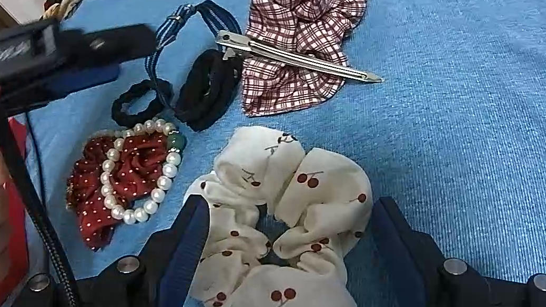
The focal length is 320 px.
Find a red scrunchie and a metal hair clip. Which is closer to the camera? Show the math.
Red scrunchie: at (135, 172), depth: about 19.0 cm
Metal hair clip: at (241, 44), depth: about 16.3 cm
Depths: 16.3 < 19.0
Closer: metal hair clip
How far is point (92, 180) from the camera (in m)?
0.193
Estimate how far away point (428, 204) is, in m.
0.119
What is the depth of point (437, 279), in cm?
6.7
